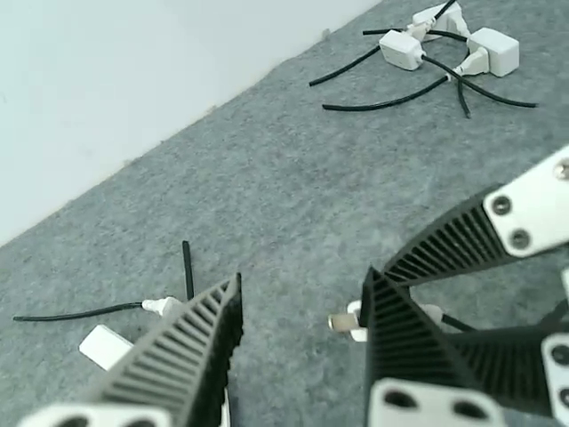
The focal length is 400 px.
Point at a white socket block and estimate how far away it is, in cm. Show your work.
Pixel: (502, 48)
Opposite edges: (478, 30), (516, 68)
Apparent size = √((516 - 478)² + (68 - 30)²) = 54 px
Real size ≈ 5.2 cm
Distance from the camera = focal length · real size / apparent size = 400 · 5.2 / 54 = 38.5 cm
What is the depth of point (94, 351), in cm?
25.9
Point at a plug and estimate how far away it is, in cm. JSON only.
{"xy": [402, 49], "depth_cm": 41.9}
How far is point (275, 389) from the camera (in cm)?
23.7
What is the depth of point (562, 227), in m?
0.100
